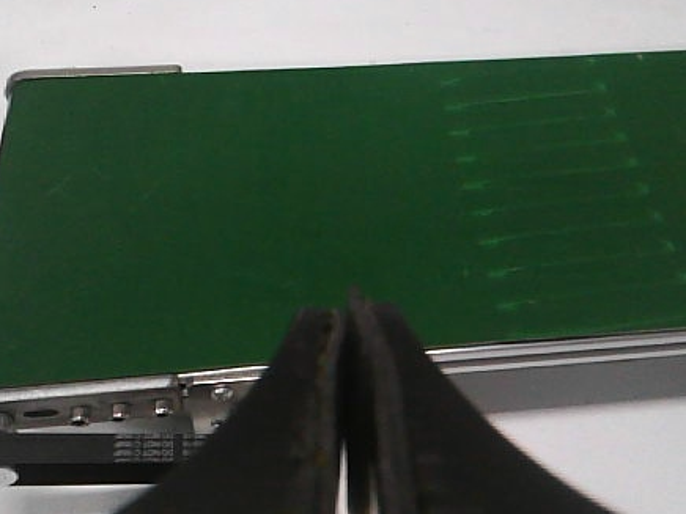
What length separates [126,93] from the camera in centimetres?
35.1

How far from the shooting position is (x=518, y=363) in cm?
30.7

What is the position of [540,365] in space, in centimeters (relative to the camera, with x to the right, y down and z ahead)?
(7.8, 4.2, 31.0)

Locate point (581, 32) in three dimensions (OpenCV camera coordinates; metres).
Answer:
(0.153, -0.144, 0.486)

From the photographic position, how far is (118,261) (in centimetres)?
30.7

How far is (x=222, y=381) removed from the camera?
0.29 meters

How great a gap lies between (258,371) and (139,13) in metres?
0.29

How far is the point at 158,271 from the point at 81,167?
6.4 cm

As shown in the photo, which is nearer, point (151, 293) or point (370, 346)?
point (370, 346)

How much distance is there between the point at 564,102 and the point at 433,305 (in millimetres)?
129

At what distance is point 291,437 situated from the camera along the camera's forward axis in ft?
0.26

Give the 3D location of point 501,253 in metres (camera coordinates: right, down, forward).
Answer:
(0.065, -0.001, 0.318)

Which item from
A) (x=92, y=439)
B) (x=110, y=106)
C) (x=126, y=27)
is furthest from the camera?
(x=126, y=27)

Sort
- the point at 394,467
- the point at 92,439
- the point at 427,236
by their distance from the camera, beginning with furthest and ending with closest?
1. the point at 427,236
2. the point at 92,439
3. the point at 394,467

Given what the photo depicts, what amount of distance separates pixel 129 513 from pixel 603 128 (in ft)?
1.08

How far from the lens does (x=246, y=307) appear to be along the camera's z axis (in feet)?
0.98

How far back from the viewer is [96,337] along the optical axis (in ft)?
0.95

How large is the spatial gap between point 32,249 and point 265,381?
24.5cm

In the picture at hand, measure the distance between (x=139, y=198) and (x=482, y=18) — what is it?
0.898ft

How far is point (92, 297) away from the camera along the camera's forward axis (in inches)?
11.75

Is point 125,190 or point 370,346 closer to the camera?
point 370,346

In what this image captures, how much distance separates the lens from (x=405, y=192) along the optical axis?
332 millimetres

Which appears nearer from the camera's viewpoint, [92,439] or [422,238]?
[92,439]
